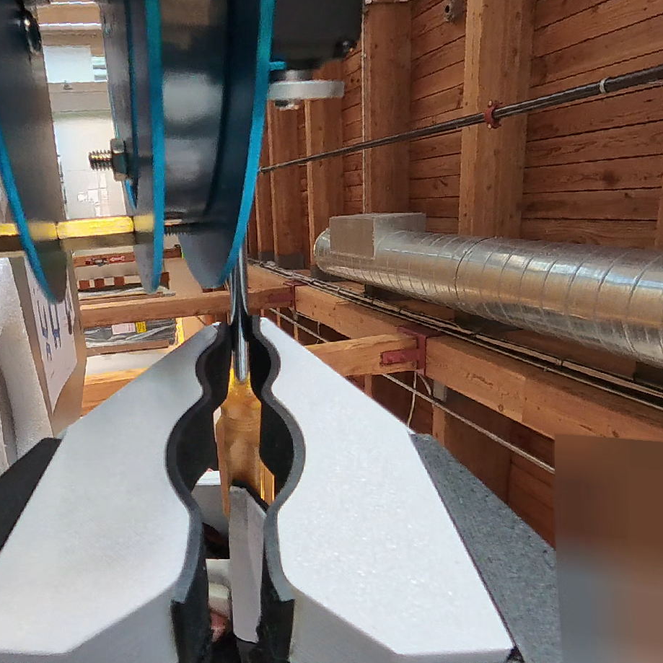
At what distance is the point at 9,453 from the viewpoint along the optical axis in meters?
0.250

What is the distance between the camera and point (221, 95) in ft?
0.262

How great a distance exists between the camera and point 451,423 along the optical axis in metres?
3.463

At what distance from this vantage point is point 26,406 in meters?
0.267

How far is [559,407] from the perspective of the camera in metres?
2.437

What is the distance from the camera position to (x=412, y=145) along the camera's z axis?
14.502 feet
